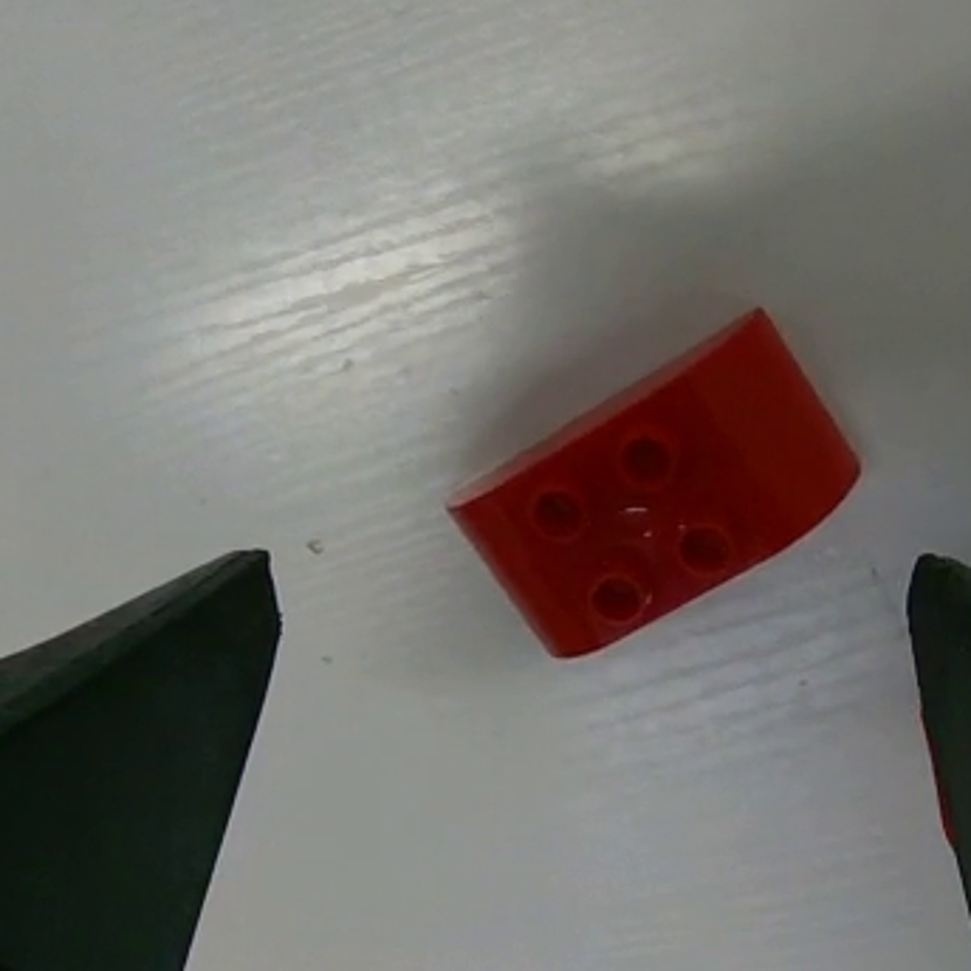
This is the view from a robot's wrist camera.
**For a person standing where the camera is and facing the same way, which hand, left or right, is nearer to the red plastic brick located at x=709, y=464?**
right

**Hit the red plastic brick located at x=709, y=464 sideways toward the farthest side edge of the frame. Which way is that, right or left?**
left

